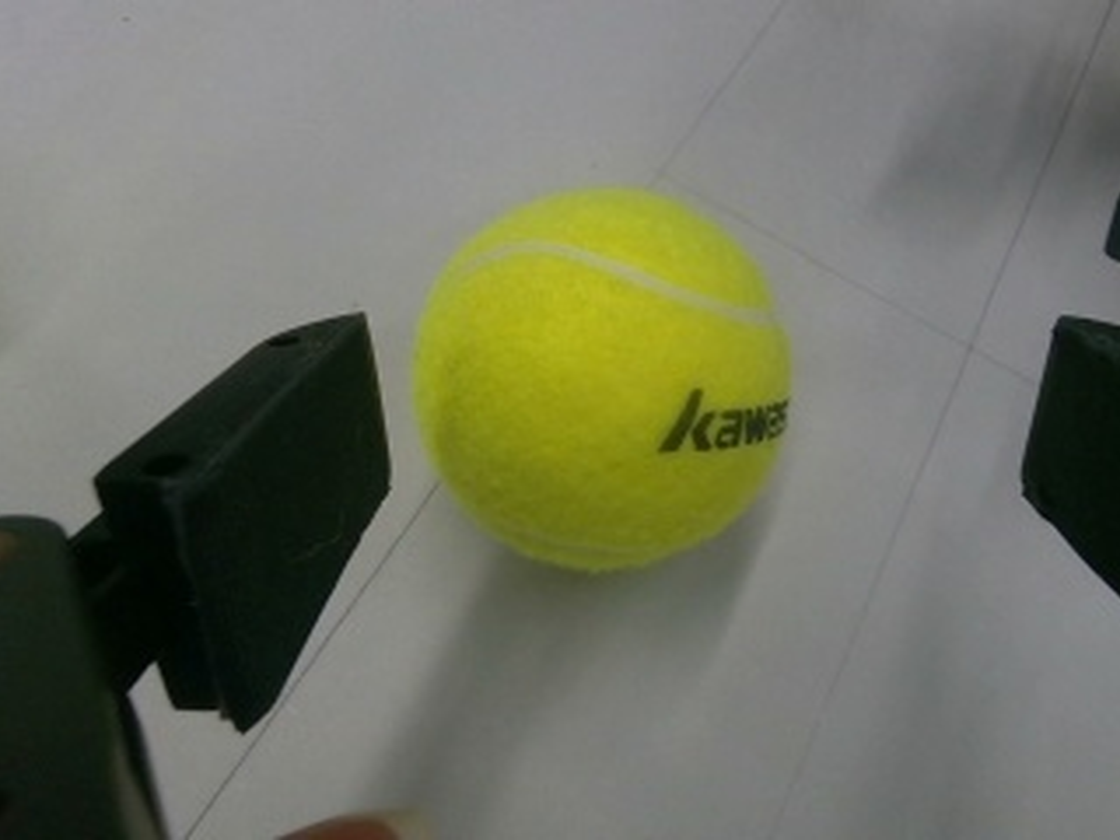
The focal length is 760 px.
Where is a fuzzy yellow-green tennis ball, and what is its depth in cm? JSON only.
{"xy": [603, 372], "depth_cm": 10.6}
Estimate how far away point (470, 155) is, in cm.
19.2
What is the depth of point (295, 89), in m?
0.190
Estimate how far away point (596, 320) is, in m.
0.107
